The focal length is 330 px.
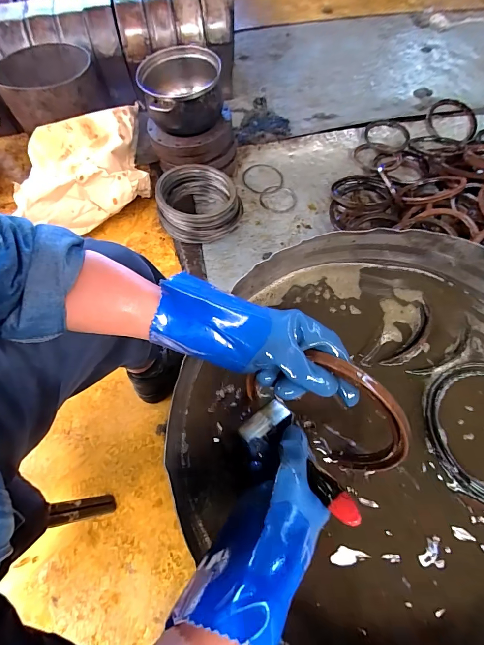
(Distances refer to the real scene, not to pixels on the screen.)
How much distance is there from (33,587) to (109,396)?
0.370 meters

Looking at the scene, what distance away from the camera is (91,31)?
1101 millimetres

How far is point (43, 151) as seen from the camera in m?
0.873

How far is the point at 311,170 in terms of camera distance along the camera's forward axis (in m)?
1.096

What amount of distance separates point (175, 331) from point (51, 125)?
906mm

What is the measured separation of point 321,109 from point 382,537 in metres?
1.404

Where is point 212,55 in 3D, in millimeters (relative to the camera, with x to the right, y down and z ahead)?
(-80, -721, 886)

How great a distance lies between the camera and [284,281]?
0.550 m

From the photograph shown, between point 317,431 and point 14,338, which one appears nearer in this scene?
point 14,338

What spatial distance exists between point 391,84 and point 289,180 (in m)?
0.857

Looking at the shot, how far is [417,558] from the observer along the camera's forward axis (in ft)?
1.273

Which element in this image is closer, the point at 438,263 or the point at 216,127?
the point at 438,263

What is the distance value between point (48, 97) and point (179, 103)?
378mm

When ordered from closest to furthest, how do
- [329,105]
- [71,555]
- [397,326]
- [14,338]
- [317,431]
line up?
1. [14,338]
2. [317,431]
3. [397,326]
4. [71,555]
5. [329,105]

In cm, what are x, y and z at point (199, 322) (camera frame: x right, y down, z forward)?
(-4.2, 0.0, 32.4)

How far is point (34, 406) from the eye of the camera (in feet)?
1.290

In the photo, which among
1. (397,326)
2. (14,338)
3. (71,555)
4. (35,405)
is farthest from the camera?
(71,555)

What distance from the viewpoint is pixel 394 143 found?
114.6 centimetres

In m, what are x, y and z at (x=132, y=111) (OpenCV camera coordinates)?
(-0.332, -0.641, 0.995)

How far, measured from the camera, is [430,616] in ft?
1.199

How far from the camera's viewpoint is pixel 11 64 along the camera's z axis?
3.525 feet

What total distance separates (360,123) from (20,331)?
4.420ft
